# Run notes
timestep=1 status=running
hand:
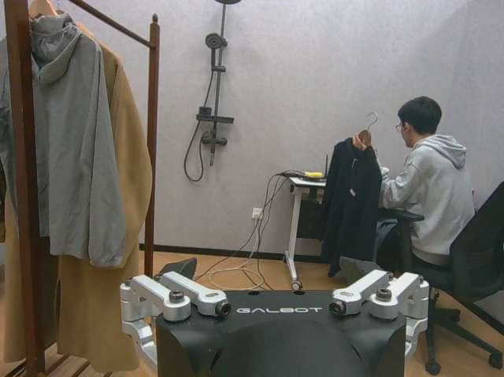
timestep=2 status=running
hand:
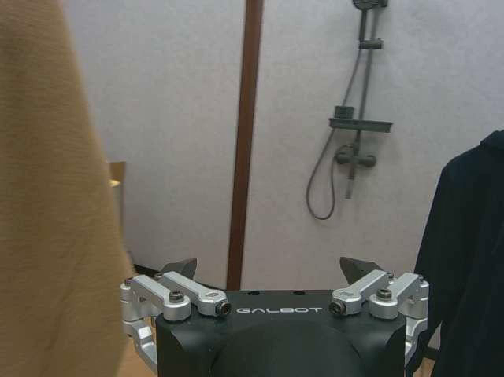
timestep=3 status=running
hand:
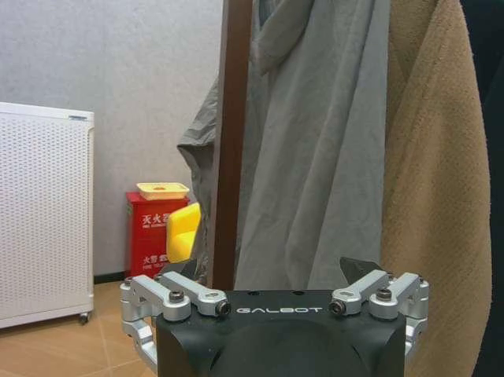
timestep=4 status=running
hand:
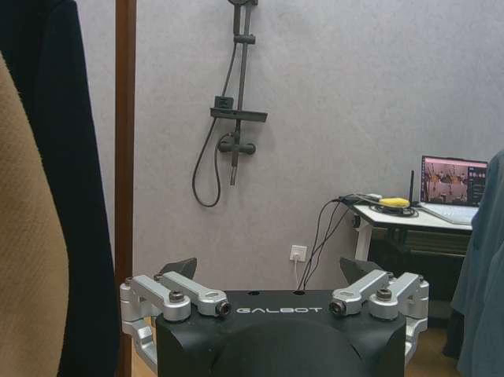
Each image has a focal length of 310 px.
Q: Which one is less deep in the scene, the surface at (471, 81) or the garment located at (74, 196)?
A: The garment located at (74, 196)
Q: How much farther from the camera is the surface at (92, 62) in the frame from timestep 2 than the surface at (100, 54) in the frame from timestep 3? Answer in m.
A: 0.34 meters
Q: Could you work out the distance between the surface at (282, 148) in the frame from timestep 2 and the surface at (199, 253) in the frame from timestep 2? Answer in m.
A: 0.81 meters
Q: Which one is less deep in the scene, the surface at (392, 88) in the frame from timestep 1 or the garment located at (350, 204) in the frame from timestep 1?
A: The garment located at (350, 204) in the frame from timestep 1
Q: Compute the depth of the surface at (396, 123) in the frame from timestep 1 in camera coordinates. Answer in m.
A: 2.39 meters
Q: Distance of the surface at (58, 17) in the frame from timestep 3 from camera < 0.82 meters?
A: No
